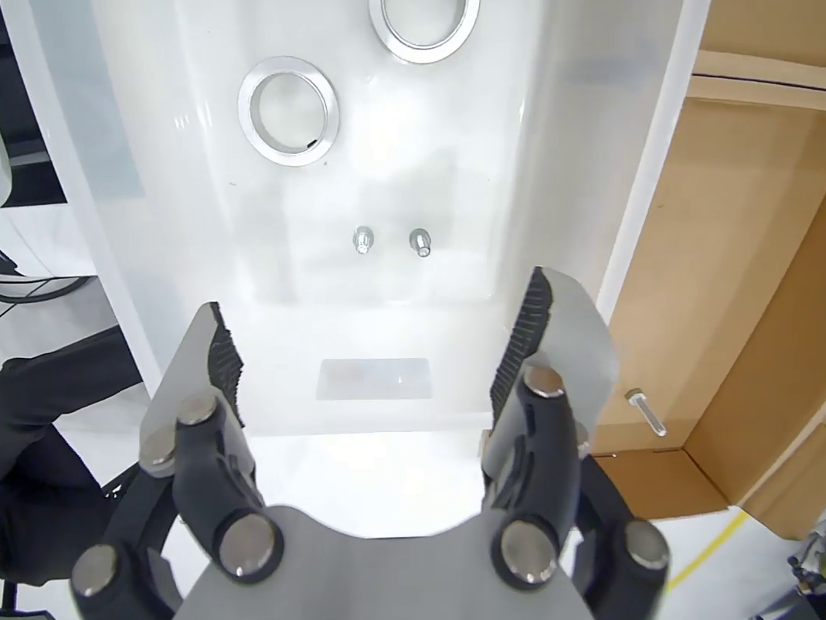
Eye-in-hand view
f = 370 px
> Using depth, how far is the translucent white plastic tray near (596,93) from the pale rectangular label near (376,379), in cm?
about 16.6cm
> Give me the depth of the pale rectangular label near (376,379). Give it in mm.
about 200mm
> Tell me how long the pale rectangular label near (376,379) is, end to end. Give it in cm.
about 6.0cm
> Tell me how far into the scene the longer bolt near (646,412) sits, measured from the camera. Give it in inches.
about 11.4in
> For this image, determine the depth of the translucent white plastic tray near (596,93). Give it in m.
about 0.145m
